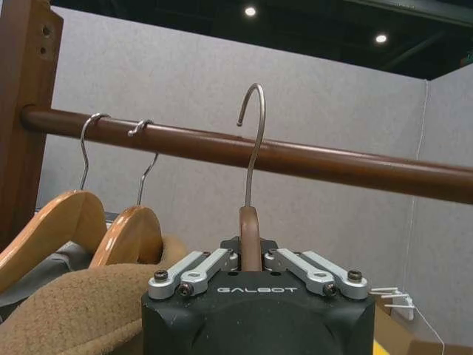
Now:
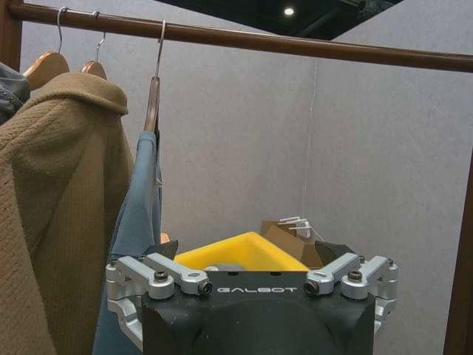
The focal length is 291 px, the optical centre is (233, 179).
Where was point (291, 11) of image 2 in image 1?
[384, 38]
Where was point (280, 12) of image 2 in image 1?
[370, 39]
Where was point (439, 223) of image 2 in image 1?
out of view
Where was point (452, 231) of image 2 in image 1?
out of view
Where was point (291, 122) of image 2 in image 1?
hidden
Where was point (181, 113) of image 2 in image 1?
hidden
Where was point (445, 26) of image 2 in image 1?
out of view
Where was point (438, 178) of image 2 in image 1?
out of view
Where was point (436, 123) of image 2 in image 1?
out of view
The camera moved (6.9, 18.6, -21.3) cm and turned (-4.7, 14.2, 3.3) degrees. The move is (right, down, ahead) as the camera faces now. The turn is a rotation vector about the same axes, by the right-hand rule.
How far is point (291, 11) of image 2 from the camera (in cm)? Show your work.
Same point in image 1: (384, 38)
Lens distortion: small
With the camera's turn undone = (384, 38) rotated by (4.7, -14.2, -3.3) degrees = (297, 15)
Parallax in x = 297 - 291 = 6 px, too small to triangulate
Estimated depth ≈ 447.7 cm
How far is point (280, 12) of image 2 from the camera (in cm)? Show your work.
Same point in image 1: (370, 39)
Lens distortion: small
With the camera's turn undone = (370, 39) rotated by (4.7, -14.2, -3.3) degrees = (285, 15)
Parallax in x = 285 - 280 = 5 px, too small to triangulate
Estimated depth ≈ 474.1 cm
